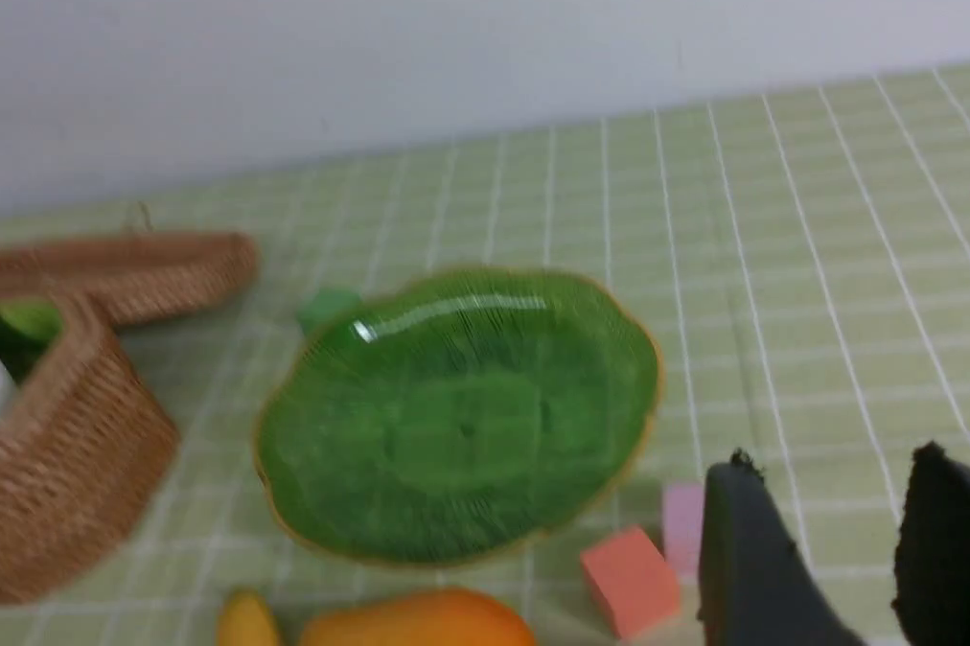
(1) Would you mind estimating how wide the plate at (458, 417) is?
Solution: ~247 mm
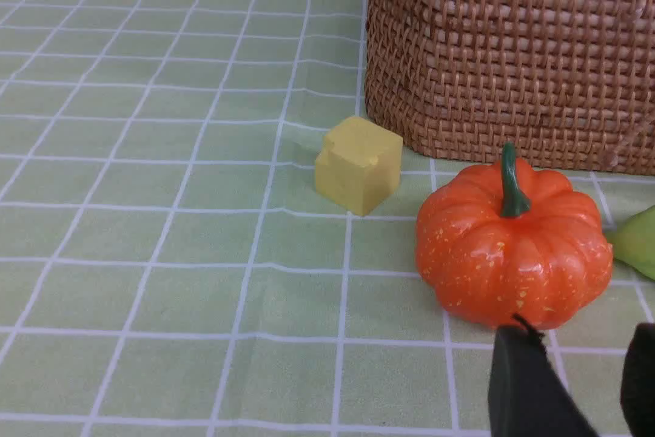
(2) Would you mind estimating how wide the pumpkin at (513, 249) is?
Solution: ~82 mm
